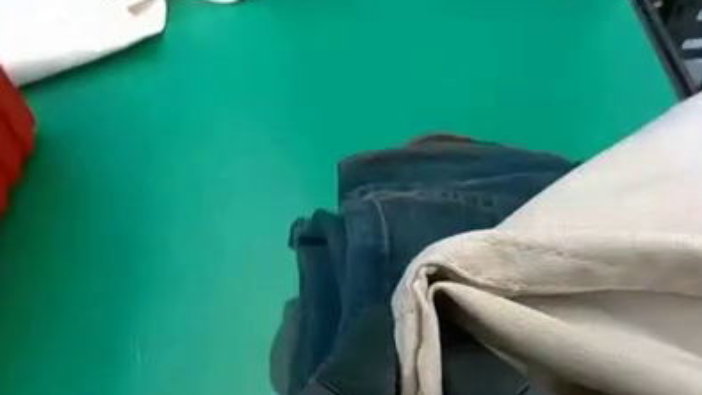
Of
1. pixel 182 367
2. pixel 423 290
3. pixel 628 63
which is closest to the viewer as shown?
pixel 423 290

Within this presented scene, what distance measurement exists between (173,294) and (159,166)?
130 millimetres

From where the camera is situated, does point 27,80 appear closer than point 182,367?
No

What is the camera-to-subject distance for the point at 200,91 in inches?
21.67

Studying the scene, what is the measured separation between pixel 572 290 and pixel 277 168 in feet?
1.31

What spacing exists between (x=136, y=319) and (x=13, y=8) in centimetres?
41.4

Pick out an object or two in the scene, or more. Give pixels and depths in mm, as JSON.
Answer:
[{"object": "tan trousers", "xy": [426, 292], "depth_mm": 93}]

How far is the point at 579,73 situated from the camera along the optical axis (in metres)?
0.53

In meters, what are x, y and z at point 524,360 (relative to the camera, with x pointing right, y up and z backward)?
(0.028, -0.027, -0.094)

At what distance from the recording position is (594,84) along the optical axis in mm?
517

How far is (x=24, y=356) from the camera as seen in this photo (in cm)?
40.0

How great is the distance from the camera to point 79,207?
47.8cm

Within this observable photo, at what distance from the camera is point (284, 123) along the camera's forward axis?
51.8 cm

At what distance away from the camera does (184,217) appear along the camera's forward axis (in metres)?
0.46

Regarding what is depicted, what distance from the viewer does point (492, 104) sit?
51.3 cm

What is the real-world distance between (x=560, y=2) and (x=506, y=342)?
56.9 cm

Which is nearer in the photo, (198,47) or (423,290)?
(423,290)

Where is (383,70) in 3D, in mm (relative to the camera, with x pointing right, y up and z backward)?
(30, 118, -549)
